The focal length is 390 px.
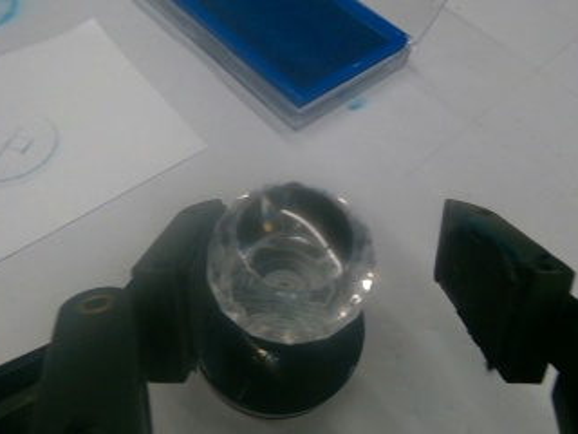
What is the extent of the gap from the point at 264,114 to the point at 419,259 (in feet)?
0.324

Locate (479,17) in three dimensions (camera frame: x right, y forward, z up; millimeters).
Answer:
(127, 257, 133)

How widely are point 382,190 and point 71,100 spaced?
0.149 metres

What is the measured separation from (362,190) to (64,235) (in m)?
0.121

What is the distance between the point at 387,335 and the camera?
5.59 inches

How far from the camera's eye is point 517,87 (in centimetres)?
22.4

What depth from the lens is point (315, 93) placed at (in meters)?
0.181

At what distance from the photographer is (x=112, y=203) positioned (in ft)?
0.518

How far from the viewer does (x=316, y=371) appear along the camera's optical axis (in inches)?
4.71

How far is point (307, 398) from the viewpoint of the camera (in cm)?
11.9

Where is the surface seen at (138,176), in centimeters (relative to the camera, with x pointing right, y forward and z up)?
(-6.3, 16.6, 1.7)

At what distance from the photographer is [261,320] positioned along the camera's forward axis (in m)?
0.085

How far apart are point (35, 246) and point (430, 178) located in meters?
0.166

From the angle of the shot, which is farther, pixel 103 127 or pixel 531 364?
pixel 103 127

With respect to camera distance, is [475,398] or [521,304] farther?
[475,398]

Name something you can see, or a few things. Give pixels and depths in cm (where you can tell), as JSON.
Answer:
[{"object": "stamped paper sheet", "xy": [35, 170], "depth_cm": 16.2}, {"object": "stamp", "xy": [289, 299]}, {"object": "tabletop", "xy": [551, 136], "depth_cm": 20.6}]

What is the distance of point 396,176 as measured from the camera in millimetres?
180
